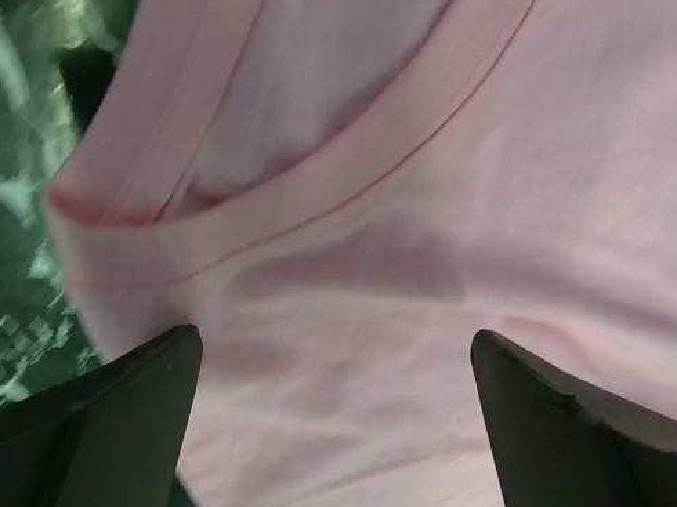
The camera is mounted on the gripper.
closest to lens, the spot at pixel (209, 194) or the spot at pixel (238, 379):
The spot at pixel (209, 194).
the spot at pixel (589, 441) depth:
0.08 metres.
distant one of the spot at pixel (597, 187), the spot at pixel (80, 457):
The spot at pixel (597, 187).
